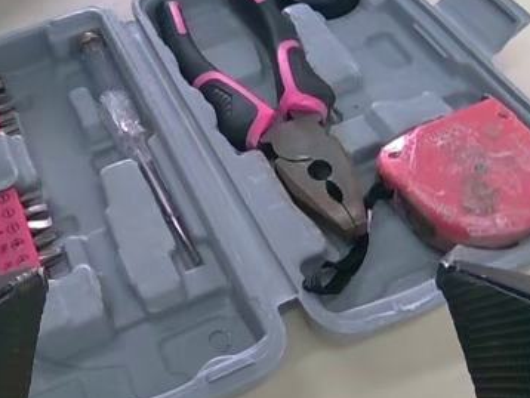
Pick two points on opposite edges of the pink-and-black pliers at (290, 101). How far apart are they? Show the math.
Actual size ≈ 4.8 cm
Edges: (228, 139), (325, 81)
Apparent size = √((325 − 228)² + (139 − 81)²) = 113 px
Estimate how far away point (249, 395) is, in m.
0.20
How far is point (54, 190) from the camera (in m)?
0.24
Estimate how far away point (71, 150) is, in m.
0.25
